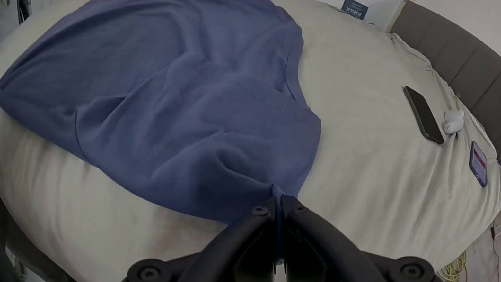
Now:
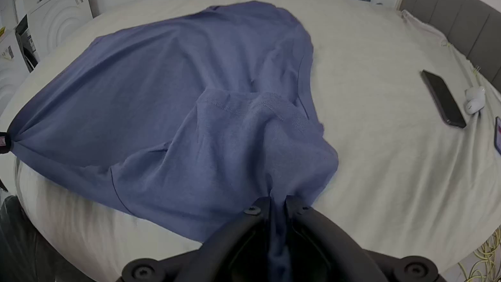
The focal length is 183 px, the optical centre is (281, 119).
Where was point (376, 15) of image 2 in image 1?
[367, 32]
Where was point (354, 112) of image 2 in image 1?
[337, 105]
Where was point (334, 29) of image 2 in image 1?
[326, 34]
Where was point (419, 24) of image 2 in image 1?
[407, 48]
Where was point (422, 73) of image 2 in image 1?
[405, 88]
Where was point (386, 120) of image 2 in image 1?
[368, 120]
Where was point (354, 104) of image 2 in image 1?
[338, 98]
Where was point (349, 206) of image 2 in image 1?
[328, 195]
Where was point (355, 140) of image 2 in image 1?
[337, 130]
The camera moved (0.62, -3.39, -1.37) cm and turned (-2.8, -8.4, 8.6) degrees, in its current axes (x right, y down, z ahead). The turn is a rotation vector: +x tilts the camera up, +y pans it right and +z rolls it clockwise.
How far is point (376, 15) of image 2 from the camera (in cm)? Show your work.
In image 1: (367, 32)
Lens distortion: too large to triangulate
Depth by eye ≈ 61.4 cm
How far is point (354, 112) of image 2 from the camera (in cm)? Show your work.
In image 1: (337, 105)
Lens distortion: small
Without the rotation = (337, 105) rotated by (2.8, 8.4, -8.6) degrees = (365, 84)
Parallax in y = 84 - 112 = -28 px
Pixels from centre = 84 - 119 = -35 px
Depth = (focal length * move down - pixels from centre * move ahead) / parallax = (183 * (-3.39) - (-35) * (-1.37)) / (-28) = (-620.37 - 47.95) / (-28) = -668.32 / (-28) = 23.9 cm
